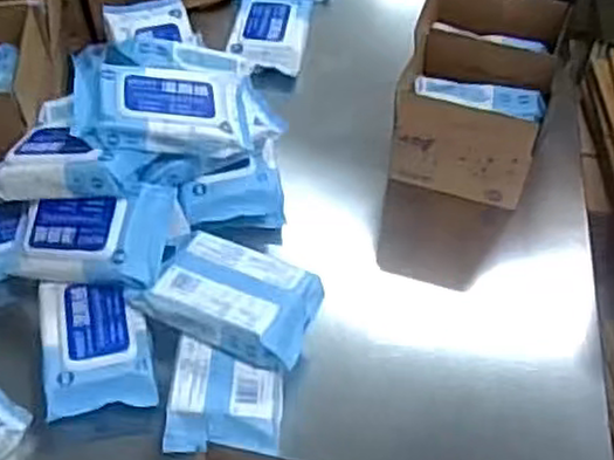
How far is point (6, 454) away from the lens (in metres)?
0.760

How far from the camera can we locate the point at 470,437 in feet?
2.609

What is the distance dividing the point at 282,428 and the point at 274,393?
45 mm

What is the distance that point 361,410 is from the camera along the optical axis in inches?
32.39

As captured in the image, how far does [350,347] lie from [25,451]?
33.9cm

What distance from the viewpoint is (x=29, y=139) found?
0.872 m

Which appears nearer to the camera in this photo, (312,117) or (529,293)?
(529,293)

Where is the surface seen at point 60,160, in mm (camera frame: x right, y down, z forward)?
(-250, -70, 836)

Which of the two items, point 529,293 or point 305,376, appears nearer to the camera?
point 305,376

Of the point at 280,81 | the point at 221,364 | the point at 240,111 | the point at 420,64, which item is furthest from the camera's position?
the point at 280,81

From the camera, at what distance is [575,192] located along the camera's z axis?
1.072 m

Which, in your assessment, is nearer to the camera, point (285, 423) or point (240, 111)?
point (285, 423)

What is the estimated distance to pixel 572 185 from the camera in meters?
1.083

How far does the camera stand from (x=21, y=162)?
84.3cm

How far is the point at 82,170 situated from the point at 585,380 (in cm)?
54.6

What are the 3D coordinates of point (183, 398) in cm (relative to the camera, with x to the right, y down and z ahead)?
(-11.4, 15.4, 76.7)

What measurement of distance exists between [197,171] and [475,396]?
37.2 centimetres

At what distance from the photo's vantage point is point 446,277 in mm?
1016

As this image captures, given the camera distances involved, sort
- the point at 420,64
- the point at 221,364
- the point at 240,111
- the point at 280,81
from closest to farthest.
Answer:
the point at 221,364, the point at 240,111, the point at 420,64, the point at 280,81

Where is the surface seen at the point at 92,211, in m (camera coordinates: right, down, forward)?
(-0.219, -0.019, 0.843)

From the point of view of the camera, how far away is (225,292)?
807 millimetres

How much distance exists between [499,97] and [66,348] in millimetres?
563

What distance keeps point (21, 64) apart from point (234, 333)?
1.339 ft
